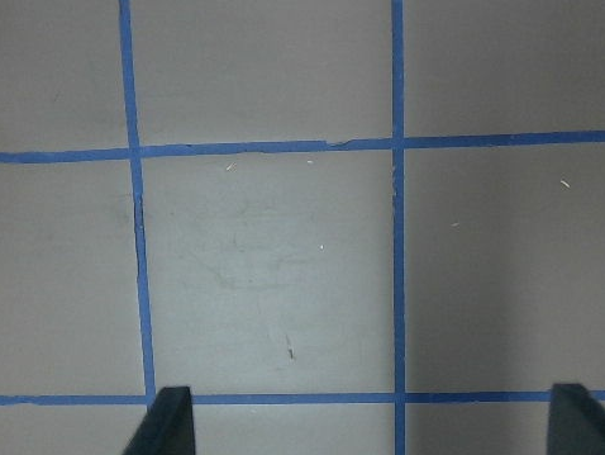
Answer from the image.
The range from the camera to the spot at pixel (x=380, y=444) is 55.7 cm.
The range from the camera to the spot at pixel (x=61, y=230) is 56.4 cm.
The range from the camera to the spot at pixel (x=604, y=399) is 53.4 cm.
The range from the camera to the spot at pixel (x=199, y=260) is 55.5 cm.
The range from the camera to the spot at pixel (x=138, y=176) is 55.3 cm.
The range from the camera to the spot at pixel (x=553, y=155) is 51.7 cm.
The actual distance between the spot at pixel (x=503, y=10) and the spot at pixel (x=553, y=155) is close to 13.2 cm.
